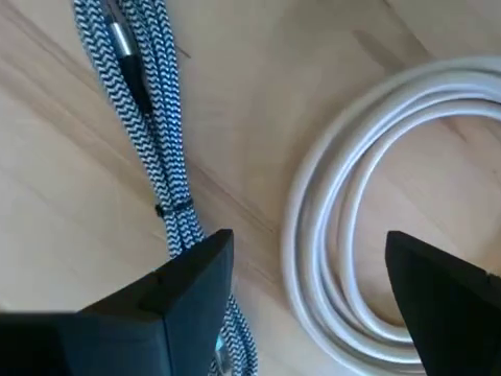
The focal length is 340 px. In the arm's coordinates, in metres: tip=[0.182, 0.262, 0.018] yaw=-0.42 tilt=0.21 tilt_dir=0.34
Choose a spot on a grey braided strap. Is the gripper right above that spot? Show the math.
Grey braided strap: pixel (153, 128)
Going straight down, the gripper lands at: (299, 220)
Gap right in the picture ~ -0.050 m
Gap up in the picture ~ 0.036 m
Picture right, in the arm's axes = (cos(yaw), sin(yaw)) = (cos(-0.42), sin(-0.42)) = (0.913, -0.408)
Picture up, in the arm's axes = (-sin(yaw), cos(yaw)) = (0.408, 0.913)
Move = gap right * picture right + gap up * picture up = -0.050 * (0.913, -0.408) + 0.036 * (0.408, 0.913) = (-0.031, 0.053) m
Target = tip + move = (0.182, 0.262) + (-0.031, 0.053) = (0.151, 0.315) m
Distance to move = sqrt((-0.031)**2 + 0.053**2) = 0.061 m
Lined up (within 0.02 m)? 0.061 >= 0.02, so no
